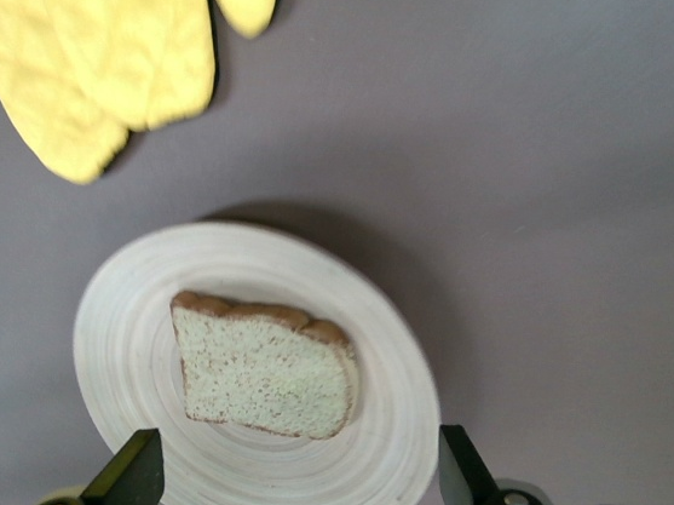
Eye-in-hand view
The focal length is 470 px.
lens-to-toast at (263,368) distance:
14 in
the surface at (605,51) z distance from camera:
10 in
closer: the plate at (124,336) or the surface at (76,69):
the surface at (76,69)
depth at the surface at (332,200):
13 in
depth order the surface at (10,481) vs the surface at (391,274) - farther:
the surface at (10,481)
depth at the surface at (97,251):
15 in
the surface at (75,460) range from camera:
19 in
